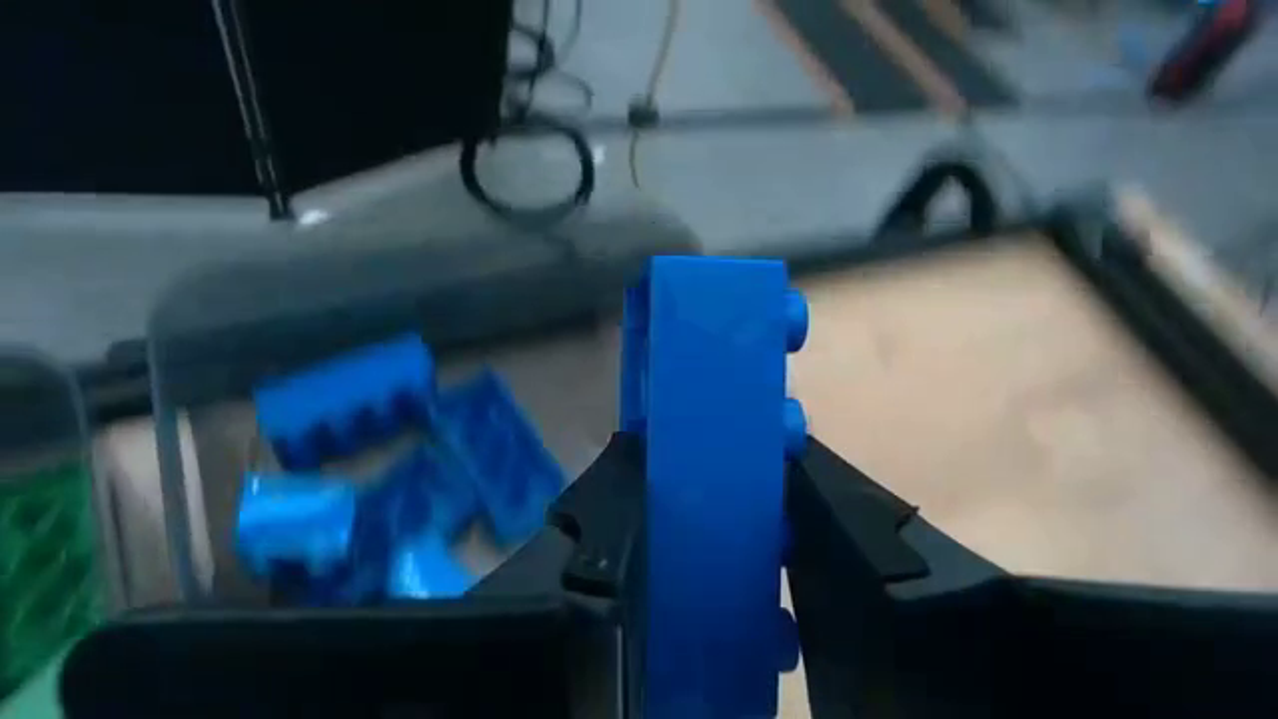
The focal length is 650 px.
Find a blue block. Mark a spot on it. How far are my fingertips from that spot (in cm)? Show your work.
Where the fingertips would meet: pixel (704, 478), depth ≈ 11.0 cm
Blue block: pixel (340, 406), depth ≈ 23.9 cm
Forward = object depth − fingertip depth = 23.9 − 11.0 = 12.9 cm
Right of the fingertips ≈ -12.3 cm
Down from the fingertips ≈ -0.4 cm
Total distance = √(forward² + right² + down²) = √(12.9² + (-12.3)² + (-0.4)²) = 17.8 cm
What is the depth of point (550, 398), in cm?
30.1
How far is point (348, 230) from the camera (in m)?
1.334
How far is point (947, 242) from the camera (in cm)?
44.7
